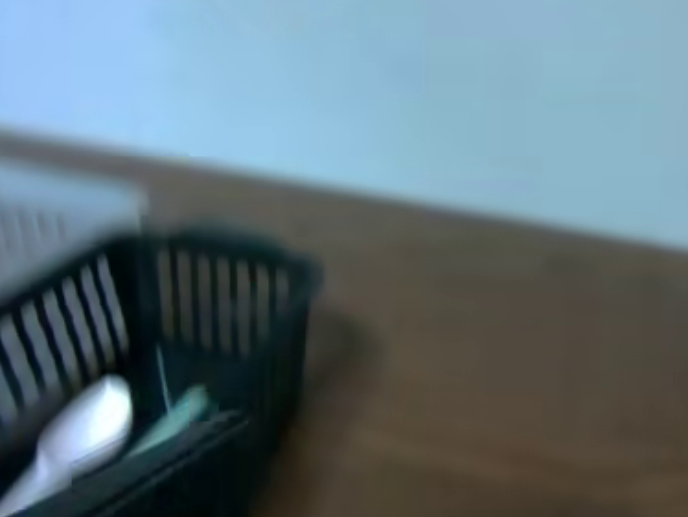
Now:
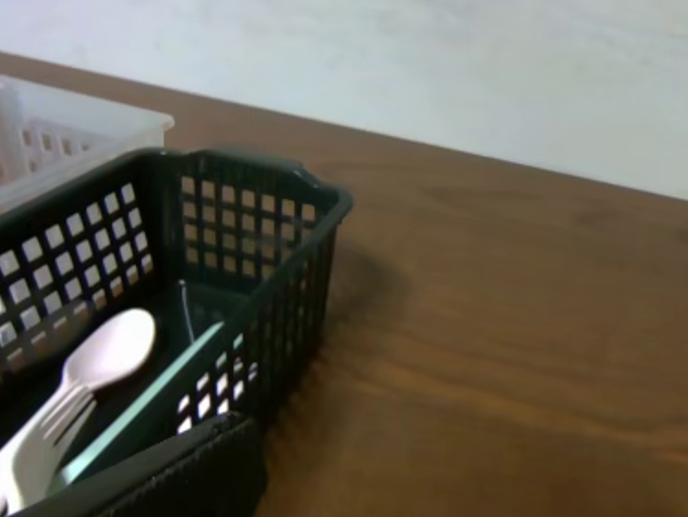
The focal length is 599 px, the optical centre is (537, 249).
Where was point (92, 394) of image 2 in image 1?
[68, 474]
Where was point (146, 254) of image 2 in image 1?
[122, 329]
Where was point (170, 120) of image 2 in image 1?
[144, 198]
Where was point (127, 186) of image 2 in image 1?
[103, 264]
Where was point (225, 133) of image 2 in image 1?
[201, 198]
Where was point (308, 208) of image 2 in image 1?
[282, 281]
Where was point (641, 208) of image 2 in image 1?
[612, 255]
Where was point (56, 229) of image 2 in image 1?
[32, 313]
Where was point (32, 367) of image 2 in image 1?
[5, 448]
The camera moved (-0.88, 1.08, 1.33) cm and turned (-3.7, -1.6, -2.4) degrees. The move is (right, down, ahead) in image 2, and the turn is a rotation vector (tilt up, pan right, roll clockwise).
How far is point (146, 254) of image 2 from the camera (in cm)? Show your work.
Match in image 1: (122, 329)
Lens distortion: small
Without the rotation = (122, 329) rotated by (3.7, 1.6, 2.4) degrees = (146, 272)
Disparity in y = 272 - 254 = 18 px
Pixels from centre = 272 - 249 = 23 px
Depth = (focal length × move down - pixels from centre × move ahead) / disparity = (599 × 1.08 - 23 × 1.33) / 18 = (646.92 - 30.59) / 18 = 616.33 / 18 = 34.2 cm
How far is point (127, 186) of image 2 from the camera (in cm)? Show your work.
Match in image 1: (103, 264)
Lens distortion: small
Without the rotation = (103, 264) rotated by (3.7, 1.6, 2.4) degrees = (128, 208)
Disparity in y = 208 - 186 = 22 px
Pixels from centre = 208 - 249 = -41 px
Depth = (focal length × move down - pixels from centre × move ahead) / disparity = (599 × 1.08 - (-41) × 1.33) / 22 = (646.92 - (-54.53)) / 22 = 701.45 / 22 = 31.9 cm
